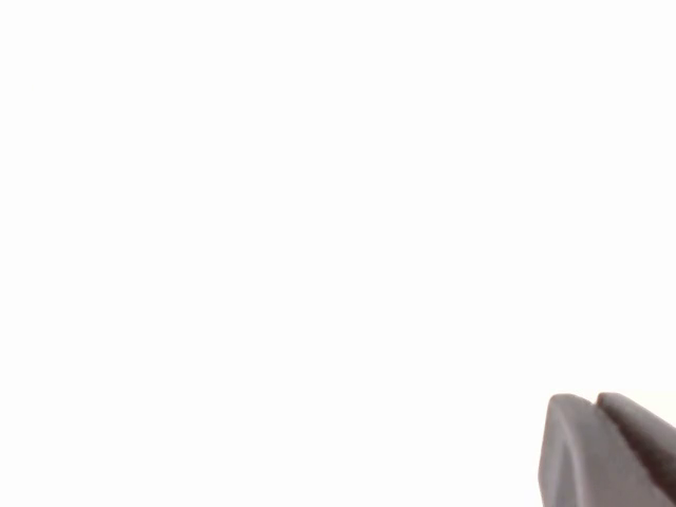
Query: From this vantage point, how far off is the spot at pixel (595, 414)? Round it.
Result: approximately 10 cm
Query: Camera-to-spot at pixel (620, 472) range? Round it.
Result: approximately 9 cm
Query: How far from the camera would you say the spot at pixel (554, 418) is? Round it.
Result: approximately 11 cm
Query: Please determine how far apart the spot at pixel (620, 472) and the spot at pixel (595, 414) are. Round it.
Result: approximately 2 cm
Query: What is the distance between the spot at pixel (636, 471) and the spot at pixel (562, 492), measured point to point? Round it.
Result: approximately 2 cm
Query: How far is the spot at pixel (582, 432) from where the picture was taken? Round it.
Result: approximately 10 cm
